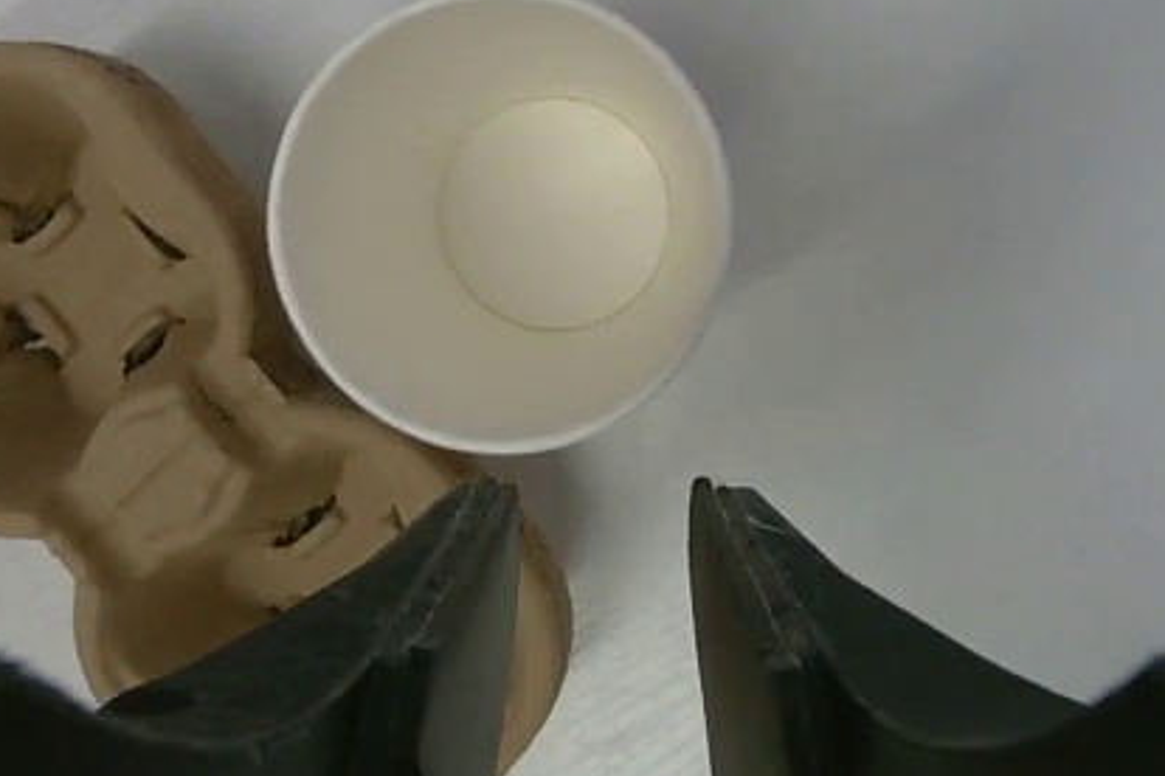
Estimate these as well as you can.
How wide is the cup, for grasping purposes? Tell me briefly.
Something like 87 mm.
Along the viewing direction, how far away is the cup? Tell me briefly.
I'd say 293 mm.
